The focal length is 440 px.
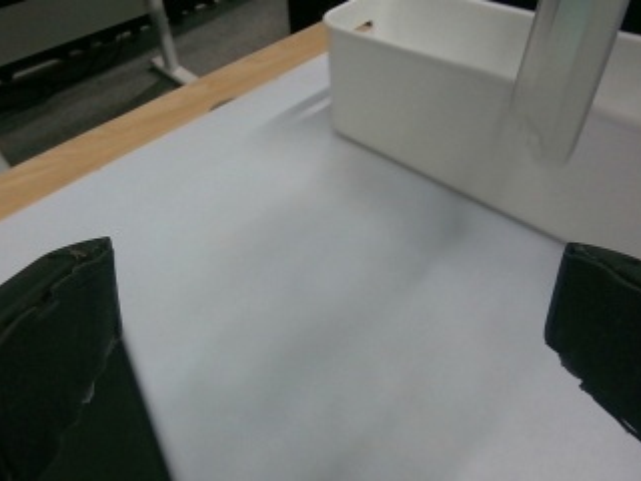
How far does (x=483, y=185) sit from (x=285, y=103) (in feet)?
0.667

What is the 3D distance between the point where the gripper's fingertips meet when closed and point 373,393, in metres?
0.132

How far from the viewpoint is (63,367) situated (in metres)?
0.067

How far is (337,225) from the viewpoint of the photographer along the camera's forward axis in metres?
0.301

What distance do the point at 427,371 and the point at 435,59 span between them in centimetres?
17.9

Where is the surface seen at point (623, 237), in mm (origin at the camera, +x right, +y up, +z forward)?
(169, 2, 253)

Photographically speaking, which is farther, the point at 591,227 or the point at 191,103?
the point at 191,103

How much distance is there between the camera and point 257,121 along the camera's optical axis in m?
0.389

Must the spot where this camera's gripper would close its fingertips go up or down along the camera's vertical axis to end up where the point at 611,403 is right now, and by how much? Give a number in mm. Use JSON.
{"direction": "down", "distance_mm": 22}

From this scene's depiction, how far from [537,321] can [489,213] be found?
0.085 metres

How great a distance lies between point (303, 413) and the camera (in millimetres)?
215

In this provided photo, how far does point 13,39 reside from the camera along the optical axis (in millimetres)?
1300

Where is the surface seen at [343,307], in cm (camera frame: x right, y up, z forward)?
(1.3, -3.9, 25.7)

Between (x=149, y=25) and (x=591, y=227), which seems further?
(x=149, y=25)

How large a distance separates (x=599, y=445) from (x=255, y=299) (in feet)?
0.608

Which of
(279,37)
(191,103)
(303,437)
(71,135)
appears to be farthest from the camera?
(279,37)

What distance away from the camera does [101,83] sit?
1728mm

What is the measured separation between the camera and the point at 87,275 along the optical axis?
74 millimetres

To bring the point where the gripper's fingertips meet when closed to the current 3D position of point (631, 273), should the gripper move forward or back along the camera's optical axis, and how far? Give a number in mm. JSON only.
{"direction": "back", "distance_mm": 36}

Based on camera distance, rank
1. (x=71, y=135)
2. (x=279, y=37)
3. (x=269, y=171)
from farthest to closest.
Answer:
1. (x=279, y=37)
2. (x=71, y=135)
3. (x=269, y=171)

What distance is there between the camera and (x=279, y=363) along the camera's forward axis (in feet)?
0.763

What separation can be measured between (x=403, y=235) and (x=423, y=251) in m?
0.018

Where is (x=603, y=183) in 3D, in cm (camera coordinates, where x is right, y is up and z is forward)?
(15.1, 3.1, 24.1)

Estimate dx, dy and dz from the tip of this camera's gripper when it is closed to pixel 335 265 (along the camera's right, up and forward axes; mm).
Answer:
(6, -9, 164)

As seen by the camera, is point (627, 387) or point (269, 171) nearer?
point (627, 387)

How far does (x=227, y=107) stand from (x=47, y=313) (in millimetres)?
373

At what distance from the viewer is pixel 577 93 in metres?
0.217
